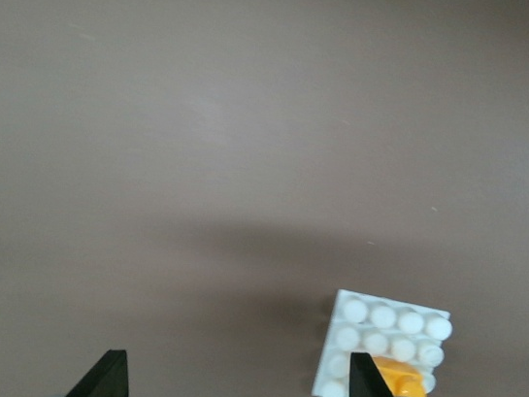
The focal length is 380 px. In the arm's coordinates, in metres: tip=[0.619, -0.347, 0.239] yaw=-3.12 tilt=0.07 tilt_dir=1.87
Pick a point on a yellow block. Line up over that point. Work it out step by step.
Yellow block: at (405, 378)
Spot straight below the gripper: (250, 239)
Offset right in the picture ≈ 0.156 m
Offset up in the picture ≈ -0.137 m
Picture right, in the arm's axes = (cos(yaw), sin(yaw)) = (cos(-3.12), sin(-3.12)) = (-1.000, -0.022)
Picture up, in the arm's axes = (-sin(yaw), cos(yaw)) = (0.022, -1.000)
Move = offset right · picture right + offset up · picture up = 0.156 · (-1.000, -0.022) + (-0.137) · (0.022, -1.000) = (-0.159, 0.134) m
Target = tip + move = (0.619, -0.347) + (-0.159, 0.134) = (0.460, -0.213) m
Length of the move = √((-0.159)² + 0.134²) = 0.208 m
Already lined up (within 0.02 m)? 0.208 ≥ 0.02, so no
